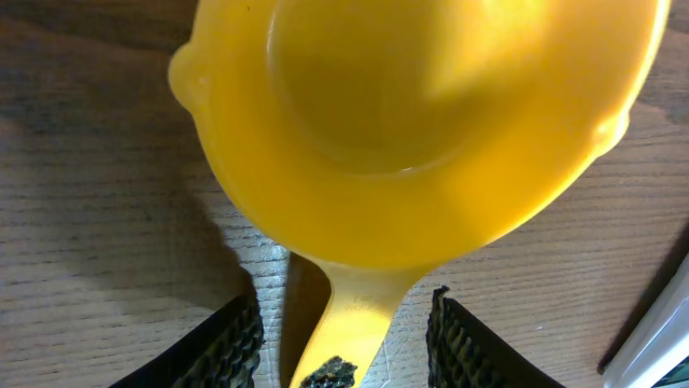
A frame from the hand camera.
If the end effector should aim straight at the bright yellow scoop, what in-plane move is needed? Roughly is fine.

1 cm to the right and 5 cm up

